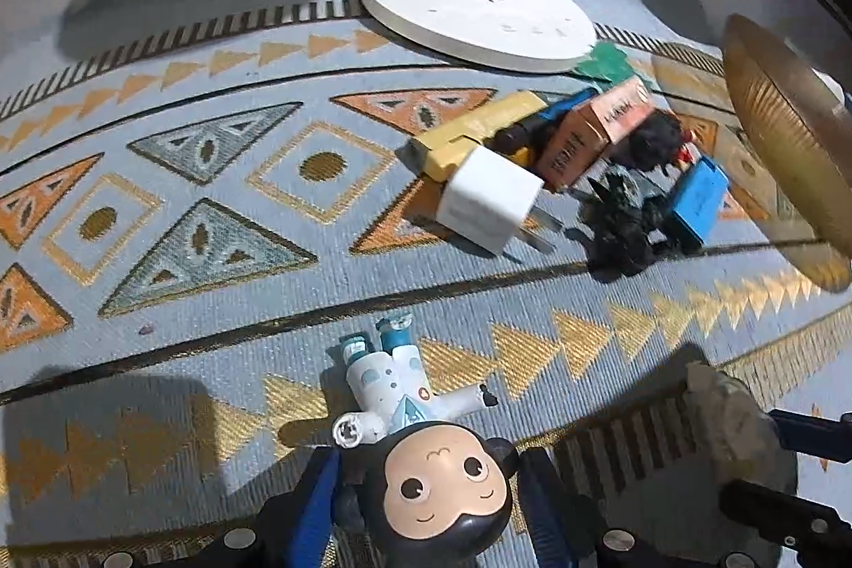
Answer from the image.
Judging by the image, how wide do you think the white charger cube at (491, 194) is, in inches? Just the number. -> 1
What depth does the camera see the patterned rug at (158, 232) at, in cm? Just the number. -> 14
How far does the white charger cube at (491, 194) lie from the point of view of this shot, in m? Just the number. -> 0.14
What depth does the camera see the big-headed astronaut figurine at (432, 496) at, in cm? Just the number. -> 10
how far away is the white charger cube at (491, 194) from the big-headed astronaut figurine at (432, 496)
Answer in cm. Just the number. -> 10
